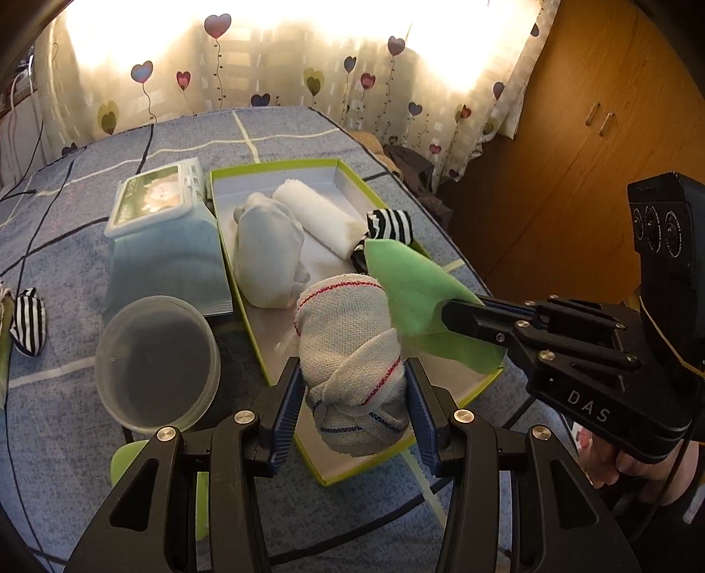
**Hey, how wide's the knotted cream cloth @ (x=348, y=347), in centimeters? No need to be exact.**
~4 cm

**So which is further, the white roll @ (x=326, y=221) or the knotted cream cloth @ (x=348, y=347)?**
the white roll

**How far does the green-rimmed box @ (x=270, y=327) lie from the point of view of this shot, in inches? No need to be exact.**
~7 in

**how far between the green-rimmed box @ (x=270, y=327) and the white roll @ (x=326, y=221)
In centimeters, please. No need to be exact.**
~11 cm

